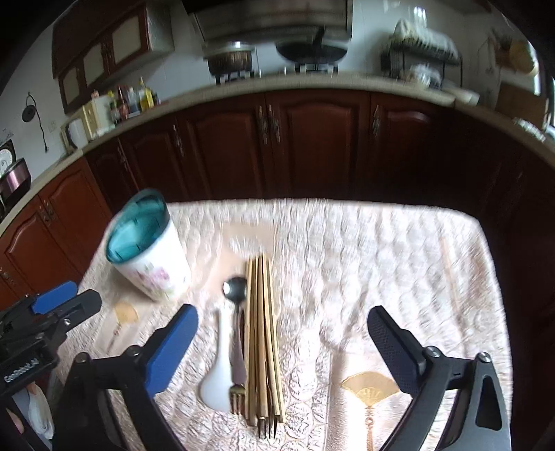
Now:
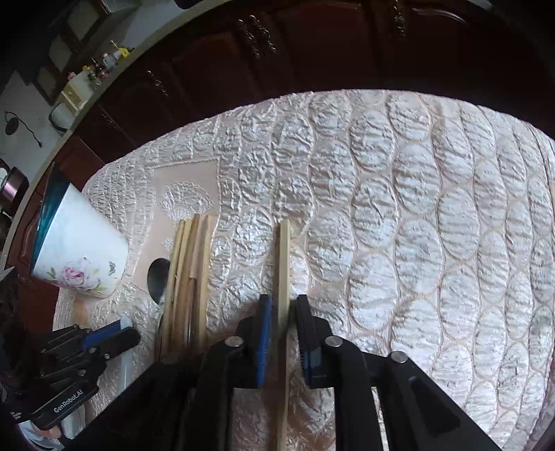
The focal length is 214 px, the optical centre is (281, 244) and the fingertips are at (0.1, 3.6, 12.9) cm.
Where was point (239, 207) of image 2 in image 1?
[287, 254]
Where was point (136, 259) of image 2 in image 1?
[206, 276]
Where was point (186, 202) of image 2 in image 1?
[249, 248]
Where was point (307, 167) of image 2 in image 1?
[322, 239]
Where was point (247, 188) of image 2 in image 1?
[291, 246]
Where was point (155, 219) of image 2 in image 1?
[222, 254]
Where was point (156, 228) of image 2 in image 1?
[224, 259]
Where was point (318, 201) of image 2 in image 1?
[326, 254]
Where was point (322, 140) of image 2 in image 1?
[329, 228]
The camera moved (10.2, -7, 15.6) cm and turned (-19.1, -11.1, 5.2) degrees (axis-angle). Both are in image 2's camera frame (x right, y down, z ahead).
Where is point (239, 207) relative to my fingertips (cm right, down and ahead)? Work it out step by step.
In image 1: (287, 254)
Lens distortion: small
Corrected for the turn = (287, 254) rotated by (19.1, 11.1, -5.2) degrees = (328, 177)
Parallax in x = 328 - 239 = 89 px
Pixels from centre = 328 - 281 = 47 px
Depth = (focal length · move right - pixels from centre · move ahead) / parallax = (214 · 10.2 - 47 · 15.6) / 89 = (2182.8 - 733.2) / 89 = 1449.6 / 89 = 16.3 cm
Right of the camera = (x - centre x) · depth / focal length = (239 - 281) · 16.3 / 214 = -3.2 cm
Down from the camera = (y - centre y) · depth / focal length = (207 - 244) · 16.3 / 214 = -2.8 cm
Offset = (right, down, depth) - fingertips = (-3.2, -2.8, 16.3) - (0.1, 3.6, 12.9) = (-3.3, -6.4, 3.4) cm
Is that point where the fingertips would close? no
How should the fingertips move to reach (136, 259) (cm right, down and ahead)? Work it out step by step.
In image 1: (206, 276)
Lens distortion: too large to triangulate
Depth by eye ≈ 19.4 cm
Right of the camera ≈ -15.8 cm
Down from the camera ≈ 1.6 cm
Offset = (right, down, depth) - fingertips = (-15.8, 1.6, 19.4) - (0.1, 3.6, 12.9) = (-15.9, -2.0, 6.5) cm
Is that point where the fingertips would close? no
